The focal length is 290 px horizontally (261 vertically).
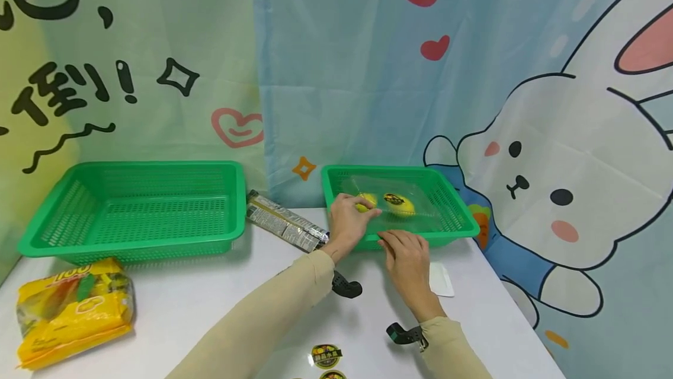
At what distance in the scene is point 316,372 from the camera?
1.535 feet

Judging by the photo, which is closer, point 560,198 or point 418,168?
point 560,198

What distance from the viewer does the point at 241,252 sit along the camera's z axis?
638mm

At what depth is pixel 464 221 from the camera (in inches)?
27.54

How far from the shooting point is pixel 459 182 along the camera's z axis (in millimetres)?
759

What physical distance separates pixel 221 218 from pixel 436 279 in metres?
0.523

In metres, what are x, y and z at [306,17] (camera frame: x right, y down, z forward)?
(-0.047, -0.306, 0.478)

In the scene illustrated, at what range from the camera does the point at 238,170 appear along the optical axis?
2.263 ft

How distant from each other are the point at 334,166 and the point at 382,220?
201 mm

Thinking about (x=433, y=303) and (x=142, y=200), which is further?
(x=142, y=200)

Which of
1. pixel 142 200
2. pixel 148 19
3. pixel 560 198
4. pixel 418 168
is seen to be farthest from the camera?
pixel 418 168

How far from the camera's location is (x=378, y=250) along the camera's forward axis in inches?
26.71

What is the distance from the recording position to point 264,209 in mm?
695

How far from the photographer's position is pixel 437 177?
813mm

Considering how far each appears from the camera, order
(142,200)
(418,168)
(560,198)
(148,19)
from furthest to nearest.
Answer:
(418,168), (142,200), (560,198), (148,19)

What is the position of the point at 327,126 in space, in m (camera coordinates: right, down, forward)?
(-0.020, -0.157, 0.665)

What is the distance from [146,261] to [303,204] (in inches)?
16.26

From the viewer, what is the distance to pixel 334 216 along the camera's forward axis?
541 millimetres

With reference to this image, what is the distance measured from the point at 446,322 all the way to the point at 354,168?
44.4cm

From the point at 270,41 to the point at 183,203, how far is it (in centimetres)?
45.5

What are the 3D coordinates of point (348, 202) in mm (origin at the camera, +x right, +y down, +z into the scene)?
(22, 28, 554)

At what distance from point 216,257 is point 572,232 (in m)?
0.726

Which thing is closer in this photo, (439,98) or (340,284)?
(340,284)
